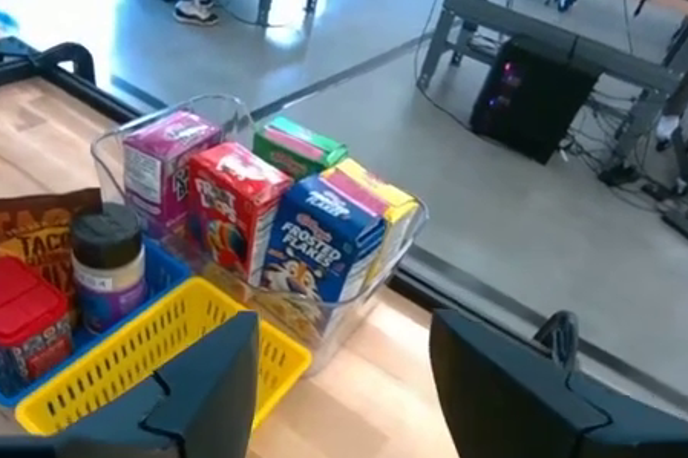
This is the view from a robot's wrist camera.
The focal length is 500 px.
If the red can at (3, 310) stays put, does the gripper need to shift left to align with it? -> Yes
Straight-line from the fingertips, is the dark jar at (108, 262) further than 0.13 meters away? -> Yes
